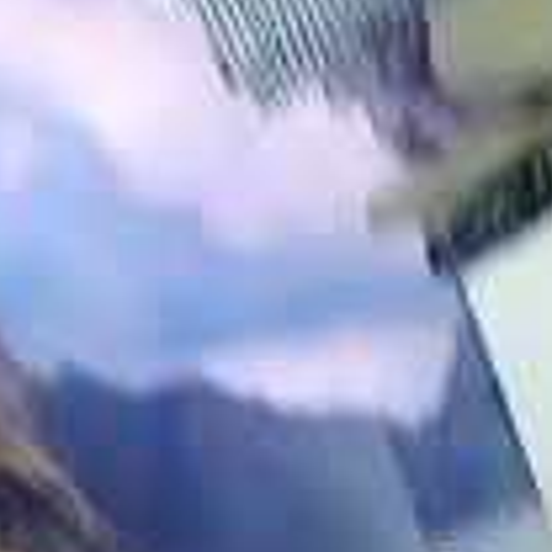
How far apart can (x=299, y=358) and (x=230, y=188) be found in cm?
13.6

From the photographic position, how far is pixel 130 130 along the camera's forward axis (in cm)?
80.3

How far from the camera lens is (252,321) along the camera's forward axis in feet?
2.888

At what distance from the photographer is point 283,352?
35.48 inches

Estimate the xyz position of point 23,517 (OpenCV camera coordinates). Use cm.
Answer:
(-14.1, 13.5, 70.1)

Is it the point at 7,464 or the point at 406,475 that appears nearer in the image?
the point at 7,464

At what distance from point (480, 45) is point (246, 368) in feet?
0.847

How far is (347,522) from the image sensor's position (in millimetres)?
925

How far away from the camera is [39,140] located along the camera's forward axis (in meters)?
0.760

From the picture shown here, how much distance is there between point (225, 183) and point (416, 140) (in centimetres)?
12.7

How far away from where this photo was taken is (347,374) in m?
0.946

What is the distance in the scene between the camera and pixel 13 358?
73.1 cm

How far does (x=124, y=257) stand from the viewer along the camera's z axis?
80.4 centimetres

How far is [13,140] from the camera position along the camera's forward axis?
29.44 inches

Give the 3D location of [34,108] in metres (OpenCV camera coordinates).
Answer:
(-0.143, -0.099, 0.758)

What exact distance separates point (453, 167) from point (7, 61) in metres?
0.297

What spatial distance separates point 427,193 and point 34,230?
271 mm

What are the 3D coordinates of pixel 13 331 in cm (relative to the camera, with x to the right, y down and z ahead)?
(-15.3, 3.2, 73.5)
